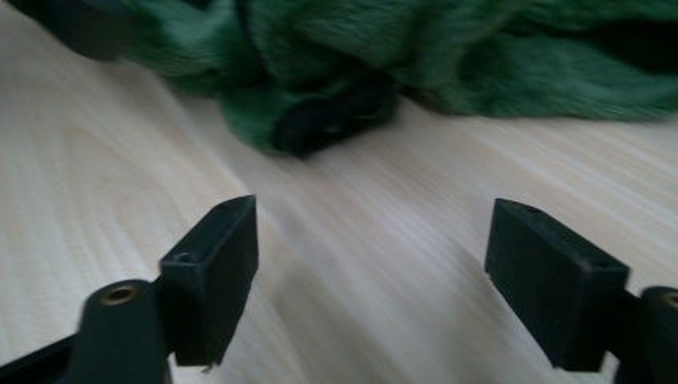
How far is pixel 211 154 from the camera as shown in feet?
0.464

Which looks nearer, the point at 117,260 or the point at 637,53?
the point at 117,260

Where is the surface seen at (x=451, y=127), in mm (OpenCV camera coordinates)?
(45, -26, 139)

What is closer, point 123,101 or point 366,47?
point 366,47

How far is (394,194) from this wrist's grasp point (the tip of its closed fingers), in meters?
0.019

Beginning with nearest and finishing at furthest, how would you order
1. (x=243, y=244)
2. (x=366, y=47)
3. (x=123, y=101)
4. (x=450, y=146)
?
(x=243, y=244) → (x=366, y=47) → (x=450, y=146) → (x=123, y=101)

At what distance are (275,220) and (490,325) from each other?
77 mm

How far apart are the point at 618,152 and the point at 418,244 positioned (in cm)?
8.3

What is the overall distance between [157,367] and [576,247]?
0.073 meters

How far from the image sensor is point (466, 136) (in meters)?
0.136

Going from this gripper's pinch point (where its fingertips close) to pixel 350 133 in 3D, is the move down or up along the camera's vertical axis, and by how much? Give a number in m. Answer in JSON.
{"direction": "up", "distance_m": 0.030}

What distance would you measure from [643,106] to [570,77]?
0.028 metres

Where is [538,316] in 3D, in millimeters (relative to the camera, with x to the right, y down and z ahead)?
(41, 26, 71)

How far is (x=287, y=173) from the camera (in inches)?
5.28

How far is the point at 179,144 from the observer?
145mm

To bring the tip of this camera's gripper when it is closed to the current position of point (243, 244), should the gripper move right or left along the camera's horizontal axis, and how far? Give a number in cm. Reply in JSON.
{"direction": "left", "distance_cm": 3.1}

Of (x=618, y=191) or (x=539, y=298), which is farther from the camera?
(x=618, y=191)

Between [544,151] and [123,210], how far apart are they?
0.527ft

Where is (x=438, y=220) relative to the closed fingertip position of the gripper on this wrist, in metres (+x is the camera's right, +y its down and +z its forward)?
(0.026, 0.003, 0.007)

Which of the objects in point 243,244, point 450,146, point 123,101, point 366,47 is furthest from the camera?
point 123,101

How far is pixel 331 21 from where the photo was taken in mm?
106

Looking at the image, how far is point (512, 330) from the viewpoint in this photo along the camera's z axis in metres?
0.101

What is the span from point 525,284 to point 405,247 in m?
0.045

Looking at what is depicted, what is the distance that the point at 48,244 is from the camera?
0.417 ft

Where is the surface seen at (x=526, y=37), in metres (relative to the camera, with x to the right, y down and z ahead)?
(0.082, -0.067, 0.151)

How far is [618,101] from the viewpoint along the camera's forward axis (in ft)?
0.435

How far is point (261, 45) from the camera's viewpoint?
113 millimetres
